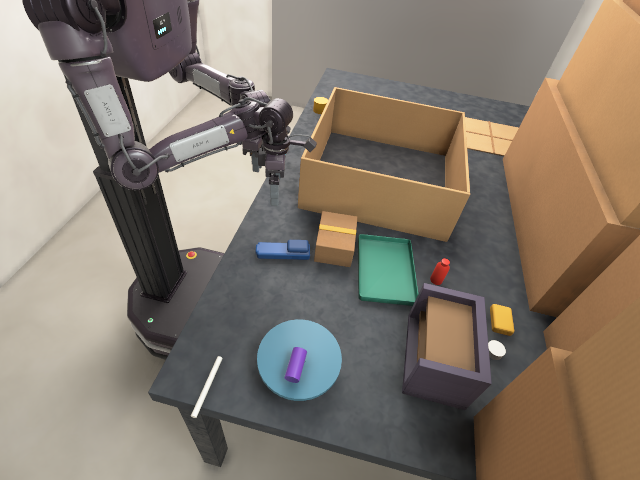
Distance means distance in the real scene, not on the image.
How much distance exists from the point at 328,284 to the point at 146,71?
2.420 feet

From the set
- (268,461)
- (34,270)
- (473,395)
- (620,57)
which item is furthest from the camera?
(34,270)

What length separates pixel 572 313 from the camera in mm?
1017

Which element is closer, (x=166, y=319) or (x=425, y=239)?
(x=425, y=239)

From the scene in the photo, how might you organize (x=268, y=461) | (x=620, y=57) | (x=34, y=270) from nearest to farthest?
(x=620, y=57)
(x=268, y=461)
(x=34, y=270)

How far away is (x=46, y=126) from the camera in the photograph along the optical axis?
196.9 cm

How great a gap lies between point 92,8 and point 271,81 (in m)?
2.942

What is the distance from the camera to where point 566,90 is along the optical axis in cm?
135.3

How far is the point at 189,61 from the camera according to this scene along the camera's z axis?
119.2 cm

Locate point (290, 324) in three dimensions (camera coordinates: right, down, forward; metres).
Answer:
(-0.078, 0.223, 1.012)

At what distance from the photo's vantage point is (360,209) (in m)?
1.345

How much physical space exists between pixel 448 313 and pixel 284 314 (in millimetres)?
446

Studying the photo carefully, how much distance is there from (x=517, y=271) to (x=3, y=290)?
2328 mm

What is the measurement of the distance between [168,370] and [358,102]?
1.262m

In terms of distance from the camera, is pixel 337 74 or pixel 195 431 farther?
pixel 337 74

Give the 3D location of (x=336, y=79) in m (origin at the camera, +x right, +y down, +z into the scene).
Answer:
(0.094, -0.912, 2.182)

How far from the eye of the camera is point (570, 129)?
1.217 m

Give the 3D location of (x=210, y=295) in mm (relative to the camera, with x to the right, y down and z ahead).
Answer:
(-319, 162, 1119)

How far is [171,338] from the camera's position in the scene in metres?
1.540

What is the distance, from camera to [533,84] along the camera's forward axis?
2881 mm

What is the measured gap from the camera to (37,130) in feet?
6.307

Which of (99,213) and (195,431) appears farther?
(99,213)

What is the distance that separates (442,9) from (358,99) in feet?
5.291
